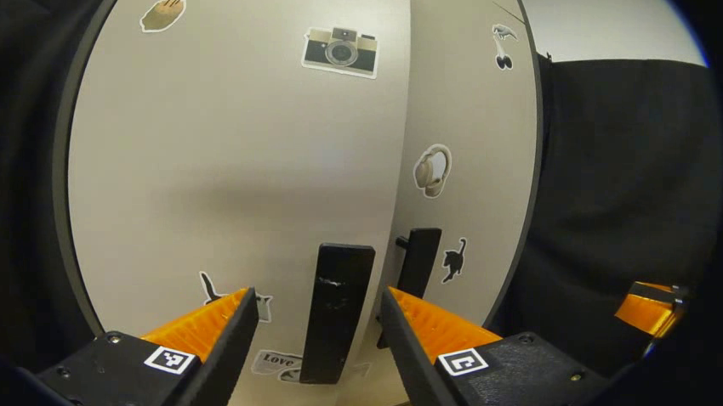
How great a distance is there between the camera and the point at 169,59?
11.6 cm

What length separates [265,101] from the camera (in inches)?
5.48

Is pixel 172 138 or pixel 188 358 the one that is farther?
pixel 172 138

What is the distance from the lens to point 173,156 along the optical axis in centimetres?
13.1

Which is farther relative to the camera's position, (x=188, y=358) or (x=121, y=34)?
(x=121, y=34)

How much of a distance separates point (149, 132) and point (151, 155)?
0.055ft

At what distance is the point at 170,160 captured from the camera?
13.1 centimetres

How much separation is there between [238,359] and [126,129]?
165 mm

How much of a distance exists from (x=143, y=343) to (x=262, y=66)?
0.170 m

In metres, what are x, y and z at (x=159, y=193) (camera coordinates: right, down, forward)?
(-0.122, -0.003, 0.133)

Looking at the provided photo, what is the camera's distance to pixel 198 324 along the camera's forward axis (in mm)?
94

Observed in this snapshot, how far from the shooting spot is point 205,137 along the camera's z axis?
0.440 ft

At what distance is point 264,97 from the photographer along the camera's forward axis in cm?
13.9

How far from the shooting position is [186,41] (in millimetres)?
116

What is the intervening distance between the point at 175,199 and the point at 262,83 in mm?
96

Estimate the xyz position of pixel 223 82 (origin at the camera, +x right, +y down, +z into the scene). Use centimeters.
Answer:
(-8.0, -8.0, 13.0)

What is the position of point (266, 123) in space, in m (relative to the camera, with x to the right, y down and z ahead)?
(-0.054, -0.051, 0.142)

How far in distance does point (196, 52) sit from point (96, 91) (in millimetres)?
83

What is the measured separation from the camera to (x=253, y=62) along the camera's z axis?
0.132 m

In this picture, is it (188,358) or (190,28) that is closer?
(188,358)

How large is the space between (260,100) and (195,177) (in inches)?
2.55
